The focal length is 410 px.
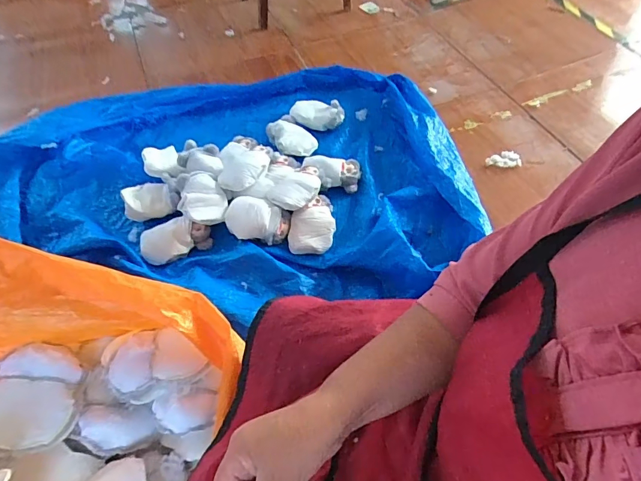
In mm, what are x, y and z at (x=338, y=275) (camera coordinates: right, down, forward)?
(48, 90, 1047)

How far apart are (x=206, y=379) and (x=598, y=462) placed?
0.66 metres

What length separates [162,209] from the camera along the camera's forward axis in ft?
3.83

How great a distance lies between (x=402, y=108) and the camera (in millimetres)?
1281

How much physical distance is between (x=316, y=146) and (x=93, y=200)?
66.1 cm

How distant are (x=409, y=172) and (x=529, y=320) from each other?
0.94 metres

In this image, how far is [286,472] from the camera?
0.32 metres

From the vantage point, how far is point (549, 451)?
0.21 metres

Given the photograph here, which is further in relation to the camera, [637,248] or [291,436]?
[291,436]

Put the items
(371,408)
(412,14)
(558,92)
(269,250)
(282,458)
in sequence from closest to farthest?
1. (282,458)
2. (371,408)
3. (269,250)
4. (558,92)
5. (412,14)

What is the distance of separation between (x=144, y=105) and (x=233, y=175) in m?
0.51

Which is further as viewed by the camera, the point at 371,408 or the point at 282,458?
the point at 371,408

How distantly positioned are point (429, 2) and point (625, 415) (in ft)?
6.77

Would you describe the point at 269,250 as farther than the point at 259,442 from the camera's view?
Yes

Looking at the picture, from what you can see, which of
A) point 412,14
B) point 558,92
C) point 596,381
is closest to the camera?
point 596,381

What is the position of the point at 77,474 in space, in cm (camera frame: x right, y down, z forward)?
(-39.4, 38.2, 69.2)

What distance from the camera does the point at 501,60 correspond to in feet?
4.57

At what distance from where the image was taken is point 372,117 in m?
1.34

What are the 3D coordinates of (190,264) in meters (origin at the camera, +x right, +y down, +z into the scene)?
(-0.329, 0.061, 1.064)

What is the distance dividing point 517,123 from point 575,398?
1.37 meters

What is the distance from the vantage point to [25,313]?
722 millimetres

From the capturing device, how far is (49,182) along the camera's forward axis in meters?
1.23

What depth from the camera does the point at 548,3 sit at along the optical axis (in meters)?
1.62
